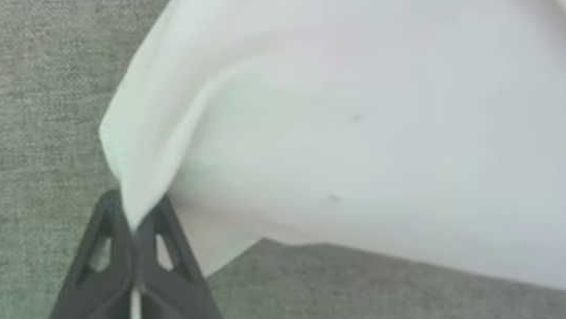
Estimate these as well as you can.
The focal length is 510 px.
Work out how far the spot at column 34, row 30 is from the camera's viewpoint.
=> 5.0 in
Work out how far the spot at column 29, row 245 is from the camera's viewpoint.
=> 5.1 in
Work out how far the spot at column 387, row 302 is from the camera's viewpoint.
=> 5.4 in
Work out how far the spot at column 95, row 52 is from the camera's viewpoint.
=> 5.0 in
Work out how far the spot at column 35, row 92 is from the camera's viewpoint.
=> 5.0 in
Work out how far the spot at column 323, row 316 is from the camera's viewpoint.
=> 5.3 in
